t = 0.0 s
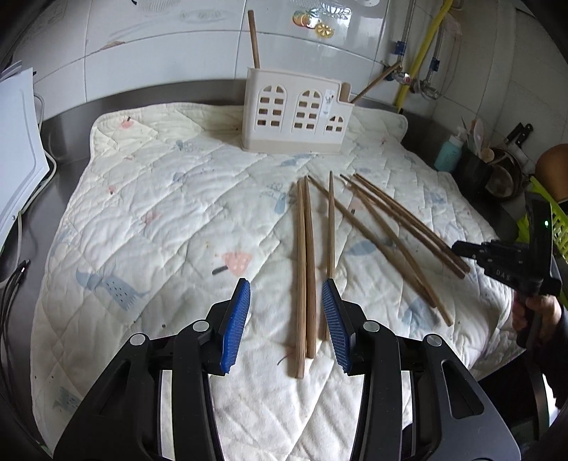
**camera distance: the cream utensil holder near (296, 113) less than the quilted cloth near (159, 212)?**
No.

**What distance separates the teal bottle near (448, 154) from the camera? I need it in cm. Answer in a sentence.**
The teal bottle near (448, 154) has a depth from the camera of 47.3 cm.

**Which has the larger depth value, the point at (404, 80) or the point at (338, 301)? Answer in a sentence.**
As for the point at (404, 80) and the point at (338, 301), the farther away is the point at (404, 80).

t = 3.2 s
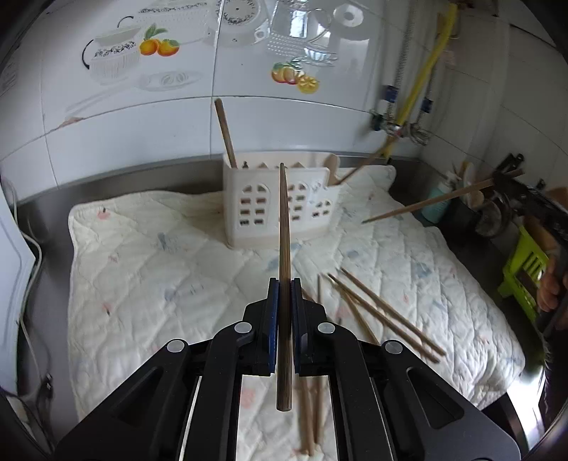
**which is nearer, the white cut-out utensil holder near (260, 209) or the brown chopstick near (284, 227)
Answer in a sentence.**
Comparing the white cut-out utensil holder near (260, 209) with the brown chopstick near (284, 227), the nearer to the camera is the brown chopstick.

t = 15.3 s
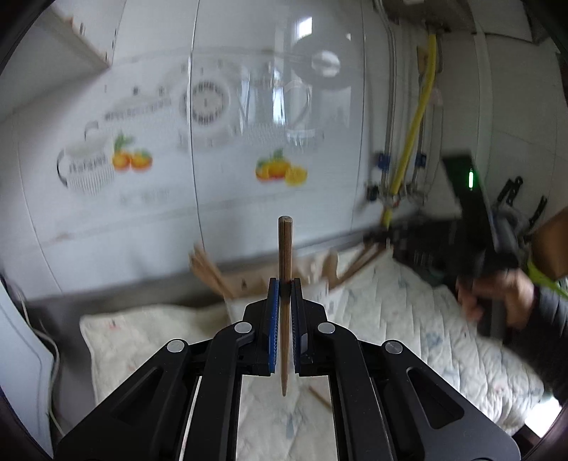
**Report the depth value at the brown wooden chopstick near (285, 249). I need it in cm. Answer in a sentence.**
The range from the camera to the brown wooden chopstick near (285, 249) is 11.7 cm.

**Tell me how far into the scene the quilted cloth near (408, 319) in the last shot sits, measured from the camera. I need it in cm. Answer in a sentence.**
The quilted cloth near (408, 319) in the last shot sits 38.5 cm from the camera.

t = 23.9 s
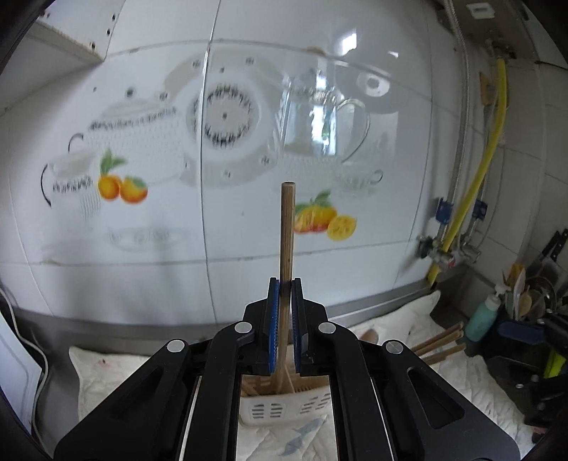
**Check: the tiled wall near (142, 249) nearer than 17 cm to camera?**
No.

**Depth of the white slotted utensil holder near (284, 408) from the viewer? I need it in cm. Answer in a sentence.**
Relative to the camera, the white slotted utensil holder near (284, 408) sits at a depth of 19.4 cm.

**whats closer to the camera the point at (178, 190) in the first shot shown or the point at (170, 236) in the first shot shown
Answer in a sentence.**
Comparing the point at (178, 190) in the first shot shown and the point at (170, 236) in the first shot shown, the smaller distance from the camera belongs to the point at (170, 236) in the first shot shown.

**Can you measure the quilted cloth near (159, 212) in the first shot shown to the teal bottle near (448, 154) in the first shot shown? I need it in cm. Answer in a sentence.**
The direct distance between the quilted cloth near (159, 212) in the first shot shown and the teal bottle near (448, 154) in the first shot shown works out to 68.7 cm.

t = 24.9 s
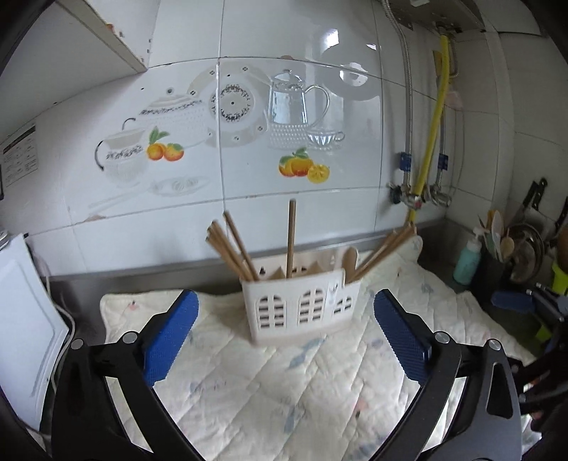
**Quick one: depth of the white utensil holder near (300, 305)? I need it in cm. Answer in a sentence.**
The white utensil holder near (300, 305) appears at a camera distance of 30.9 cm.

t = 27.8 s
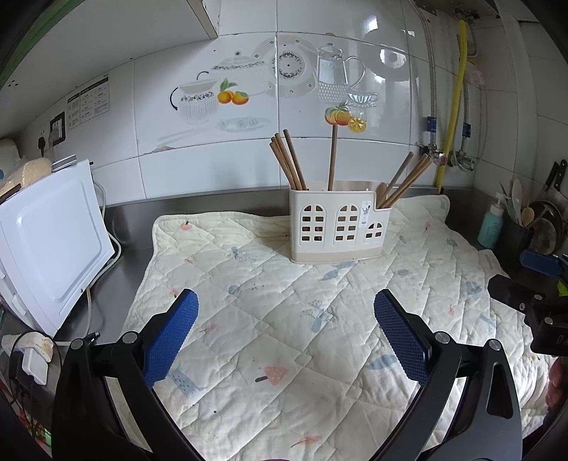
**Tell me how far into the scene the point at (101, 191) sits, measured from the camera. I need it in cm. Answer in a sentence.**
Seen from the camera, the point at (101, 191) lies at a depth of 41.6 cm.

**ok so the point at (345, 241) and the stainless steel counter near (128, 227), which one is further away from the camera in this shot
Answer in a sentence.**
Looking at the point at (345, 241) and the stainless steel counter near (128, 227), the one further back is the stainless steel counter near (128, 227).

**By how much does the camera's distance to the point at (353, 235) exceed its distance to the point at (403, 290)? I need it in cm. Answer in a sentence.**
Behind the point at (403, 290), at a greater camera distance, sits the point at (353, 235), by 6.6 cm.

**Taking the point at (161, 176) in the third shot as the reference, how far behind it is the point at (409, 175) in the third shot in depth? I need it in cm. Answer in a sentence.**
The point at (409, 175) in the third shot is more remote from the camera than the point at (161, 176) in the third shot by 22.1 cm.

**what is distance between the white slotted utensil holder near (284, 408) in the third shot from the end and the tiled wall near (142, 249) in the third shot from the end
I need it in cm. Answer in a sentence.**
A straight line from the white slotted utensil holder near (284, 408) in the third shot from the end to the tiled wall near (142, 249) in the third shot from the end would be 25.2 cm long.

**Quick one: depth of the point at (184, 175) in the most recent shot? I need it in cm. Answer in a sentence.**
In camera coordinates, the point at (184, 175) in the most recent shot has a depth of 44.1 cm.

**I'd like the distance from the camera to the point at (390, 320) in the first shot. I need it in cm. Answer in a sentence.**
The depth at the point at (390, 320) in the first shot is 16.6 cm.

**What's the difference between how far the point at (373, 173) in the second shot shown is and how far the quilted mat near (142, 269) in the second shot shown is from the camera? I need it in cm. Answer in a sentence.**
The difference in camera distance, the point at (373, 173) in the second shot shown minus the quilted mat near (142, 269) in the second shot shown, is 24.4 cm.

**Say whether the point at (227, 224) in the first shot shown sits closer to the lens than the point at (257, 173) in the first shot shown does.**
Yes.

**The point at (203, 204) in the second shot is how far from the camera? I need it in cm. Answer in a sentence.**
The picture puts the point at (203, 204) in the second shot at a depth of 36.7 cm.

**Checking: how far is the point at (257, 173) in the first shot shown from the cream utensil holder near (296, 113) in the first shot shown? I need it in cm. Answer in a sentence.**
The straight-line distance between the point at (257, 173) in the first shot shown and the cream utensil holder near (296, 113) in the first shot shown is 12.6 cm.

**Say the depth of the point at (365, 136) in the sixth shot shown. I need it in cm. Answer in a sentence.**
In camera coordinates, the point at (365, 136) in the sixth shot shown has a depth of 44.8 cm.

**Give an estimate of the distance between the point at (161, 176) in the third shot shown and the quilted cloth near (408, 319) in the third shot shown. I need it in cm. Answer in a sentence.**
As the crow flies, the point at (161, 176) in the third shot shown to the quilted cloth near (408, 319) in the third shot shown is 53.0 cm.

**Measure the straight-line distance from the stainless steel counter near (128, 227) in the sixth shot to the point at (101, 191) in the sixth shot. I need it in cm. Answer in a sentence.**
The 3D distance between the stainless steel counter near (128, 227) in the sixth shot and the point at (101, 191) in the sixth shot comes to 13.2 cm.

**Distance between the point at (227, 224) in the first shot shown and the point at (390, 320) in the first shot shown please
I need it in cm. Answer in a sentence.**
The point at (227, 224) in the first shot shown and the point at (390, 320) in the first shot shown sit about 18.3 cm from each other.

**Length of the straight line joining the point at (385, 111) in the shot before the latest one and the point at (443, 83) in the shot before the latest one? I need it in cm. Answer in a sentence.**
In the real scene, the point at (385, 111) in the shot before the latest one and the point at (443, 83) in the shot before the latest one are separated by 16.8 cm, point to point.

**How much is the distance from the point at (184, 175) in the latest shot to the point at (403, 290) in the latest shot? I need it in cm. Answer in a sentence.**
The estimated distance from the point at (403, 290) in the latest shot to the point at (184, 175) in the latest shot is 49.3 cm.

